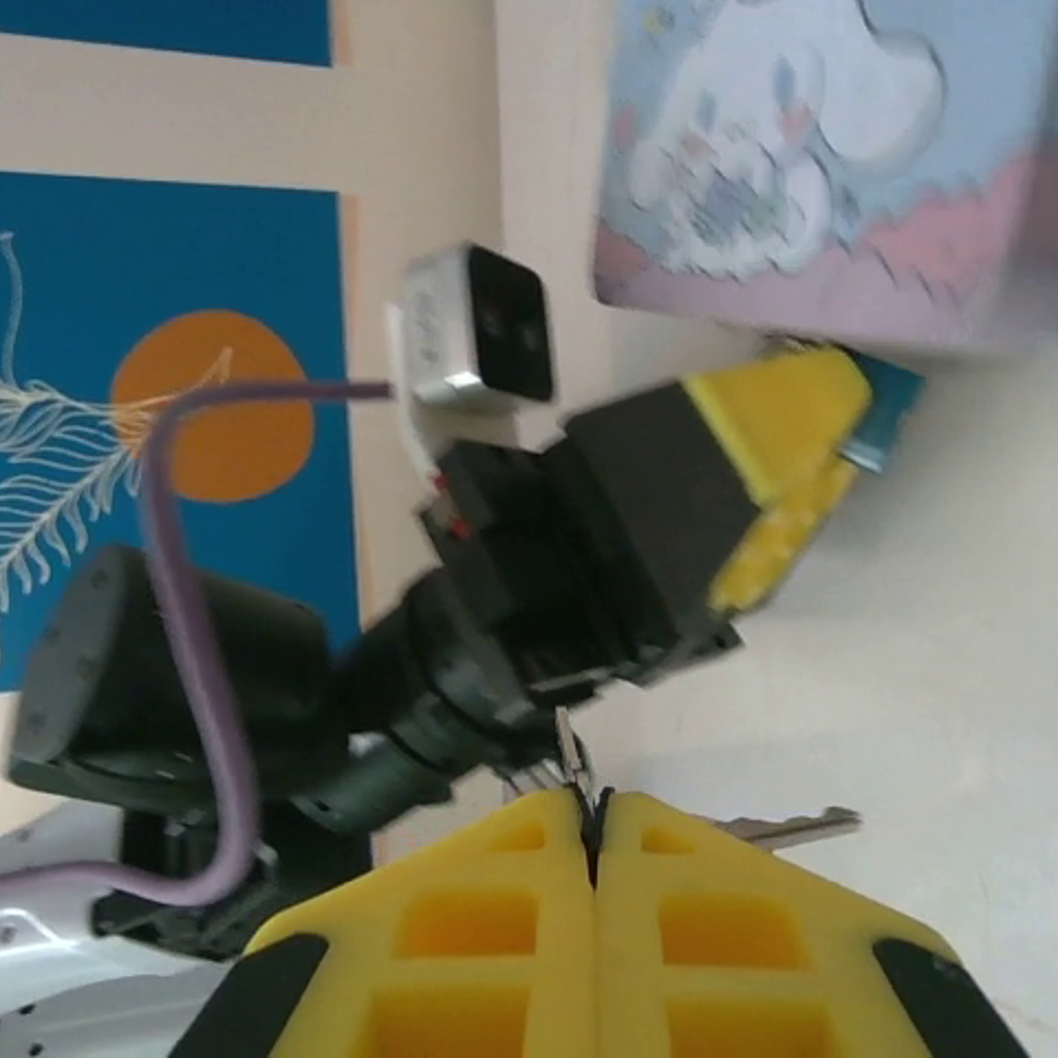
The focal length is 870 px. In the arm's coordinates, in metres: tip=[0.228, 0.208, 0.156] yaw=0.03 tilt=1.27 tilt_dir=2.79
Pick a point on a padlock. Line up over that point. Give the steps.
Padlock: at (882, 417)
Going straight down, the gripper lands: right of the image
Error right in the image: about -0.086 m
Error up in the image: about 0.049 m
Image right, in the arm's axes = (cos(yaw), sin(yaw)) = (cos(0.03), sin(0.03)) = (1.000, 0.030)
Image up, in the arm's axes = (-sin(yaw), cos(yaw)) = (-0.030, 1.000)
Move = error right * image right + error up * image up = -0.086 * (1.000, 0.030) + 0.049 * (-0.030, 1.000) = (-0.087, 0.046) m
Goal = tip + move = (0.228, 0.208) + (-0.087, 0.046) = (0.141, 0.254) m
Length of the move = sqrt((-0.087)^2 + 0.046^2) = 0.098 m
Lined up before moving (within 0.02 m)? 0.098 >= 0.02, so no
